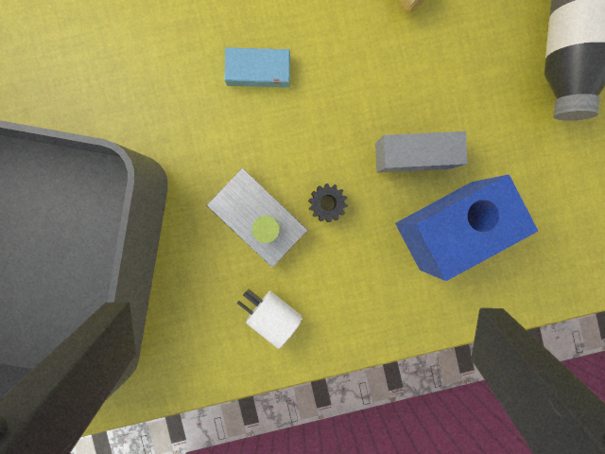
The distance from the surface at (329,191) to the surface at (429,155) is 8 cm.
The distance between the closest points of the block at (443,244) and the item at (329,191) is 5 cm.
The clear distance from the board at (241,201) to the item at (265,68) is 7 cm.
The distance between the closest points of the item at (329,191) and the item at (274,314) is 7 cm.
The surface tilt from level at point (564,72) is 66°.
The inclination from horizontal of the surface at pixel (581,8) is 41°.
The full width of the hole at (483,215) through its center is 2 cm.
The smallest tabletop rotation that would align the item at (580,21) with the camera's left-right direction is 85°.
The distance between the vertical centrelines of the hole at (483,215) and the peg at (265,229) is 16 cm.
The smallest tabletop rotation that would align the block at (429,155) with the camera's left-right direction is 3°.
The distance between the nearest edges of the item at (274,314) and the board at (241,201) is 2 cm.
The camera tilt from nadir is 2°.
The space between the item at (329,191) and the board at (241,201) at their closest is 1 cm.
